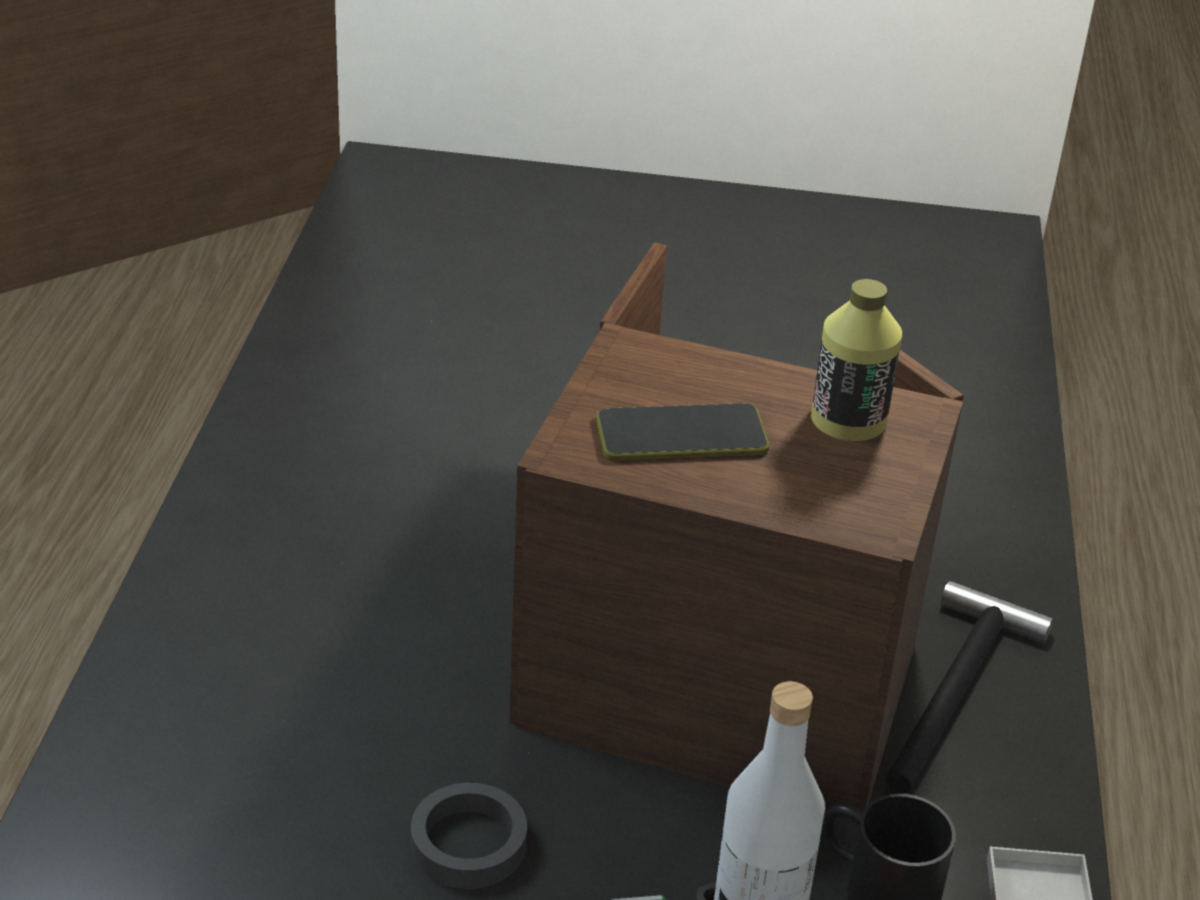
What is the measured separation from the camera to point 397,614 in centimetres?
194.1

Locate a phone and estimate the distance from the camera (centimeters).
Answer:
(681, 432), 168.0 centimeters

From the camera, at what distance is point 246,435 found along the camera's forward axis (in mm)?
2168

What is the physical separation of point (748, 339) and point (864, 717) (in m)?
0.793

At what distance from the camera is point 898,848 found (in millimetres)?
1695

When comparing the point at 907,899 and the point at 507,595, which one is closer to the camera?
the point at 907,899

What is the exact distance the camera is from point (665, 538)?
5.355 ft

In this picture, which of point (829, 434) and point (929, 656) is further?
point (929, 656)

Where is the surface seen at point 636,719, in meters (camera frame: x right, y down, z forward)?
(0.033, 0.246, 1.764)

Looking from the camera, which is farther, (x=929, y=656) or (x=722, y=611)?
(x=929, y=656)

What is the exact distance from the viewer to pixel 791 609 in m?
1.632

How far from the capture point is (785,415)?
5.652 feet

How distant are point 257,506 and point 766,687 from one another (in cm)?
65.2

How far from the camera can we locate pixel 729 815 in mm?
1505

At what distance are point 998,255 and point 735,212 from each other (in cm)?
35.6

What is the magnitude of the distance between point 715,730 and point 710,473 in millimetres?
250

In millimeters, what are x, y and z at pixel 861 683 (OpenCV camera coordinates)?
(224, 200, 1654)

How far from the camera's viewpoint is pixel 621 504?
1626 millimetres
